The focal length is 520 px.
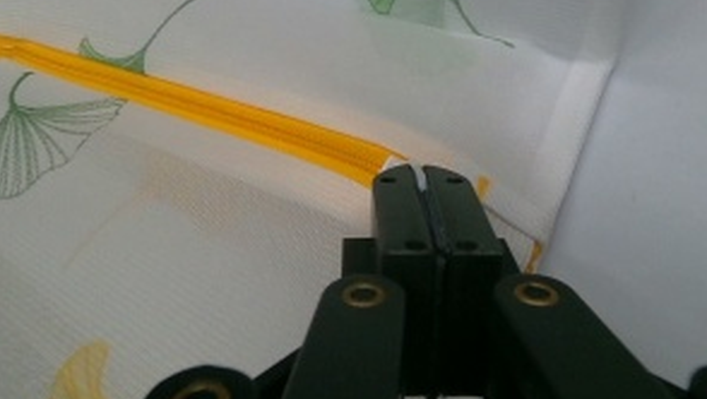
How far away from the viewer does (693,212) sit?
5.07 inches

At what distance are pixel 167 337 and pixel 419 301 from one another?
0.075 m

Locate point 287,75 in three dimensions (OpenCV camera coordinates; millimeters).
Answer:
(-22, -42, 175)

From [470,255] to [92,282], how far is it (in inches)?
4.48

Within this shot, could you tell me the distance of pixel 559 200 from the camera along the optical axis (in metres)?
0.137

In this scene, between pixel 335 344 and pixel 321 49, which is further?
pixel 321 49

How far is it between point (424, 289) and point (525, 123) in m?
0.086

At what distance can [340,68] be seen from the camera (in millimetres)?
169

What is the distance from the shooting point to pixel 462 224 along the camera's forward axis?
86mm

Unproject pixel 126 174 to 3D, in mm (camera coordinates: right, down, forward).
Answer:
(-74, -8, 174)

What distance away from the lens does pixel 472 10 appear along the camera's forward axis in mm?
158

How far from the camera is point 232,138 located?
17.1 centimetres

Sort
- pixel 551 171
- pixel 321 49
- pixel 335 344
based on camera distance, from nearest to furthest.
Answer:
pixel 335 344, pixel 551 171, pixel 321 49

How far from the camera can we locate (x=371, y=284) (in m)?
0.074

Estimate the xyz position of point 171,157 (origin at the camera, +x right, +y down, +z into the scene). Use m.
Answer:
(-0.059, -0.014, 0.173)

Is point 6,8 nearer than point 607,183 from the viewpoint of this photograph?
No

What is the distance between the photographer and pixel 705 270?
0.123 meters

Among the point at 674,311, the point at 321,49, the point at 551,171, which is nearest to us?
the point at 674,311

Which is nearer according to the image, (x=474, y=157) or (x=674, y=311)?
(x=674, y=311)

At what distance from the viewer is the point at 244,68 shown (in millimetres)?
180

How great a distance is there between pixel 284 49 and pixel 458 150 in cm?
7.2

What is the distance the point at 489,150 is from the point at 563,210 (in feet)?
0.086

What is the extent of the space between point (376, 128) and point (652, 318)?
0.294ft
